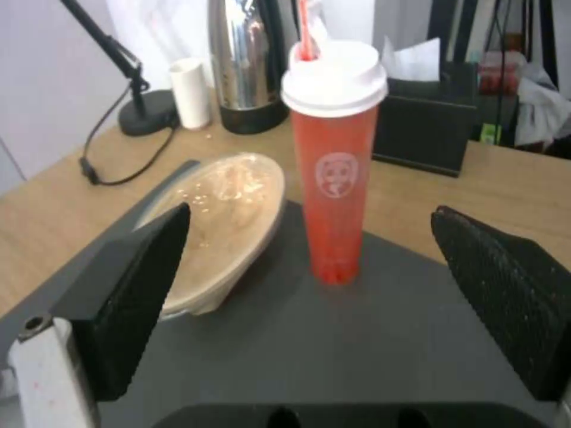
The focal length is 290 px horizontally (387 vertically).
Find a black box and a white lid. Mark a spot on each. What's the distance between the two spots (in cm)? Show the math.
Black box: at (427, 117), depth ≈ 42.6 cm
White lid: at (342, 84), depth ≈ 22.4 cm
Offset in the image plane ≈ 16.8 cm
Depth offset = 42.6 − 22.4 = 20.2 cm
Total distance = √(offset in the image plane² + depth offset²) = √(16.8² + 20.2²) = 26.3 cm
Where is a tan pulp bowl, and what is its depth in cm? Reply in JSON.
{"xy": [232, 194], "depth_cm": 39.8}
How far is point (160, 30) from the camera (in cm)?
82.4
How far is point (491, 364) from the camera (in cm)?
26.8
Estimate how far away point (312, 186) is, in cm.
27.3
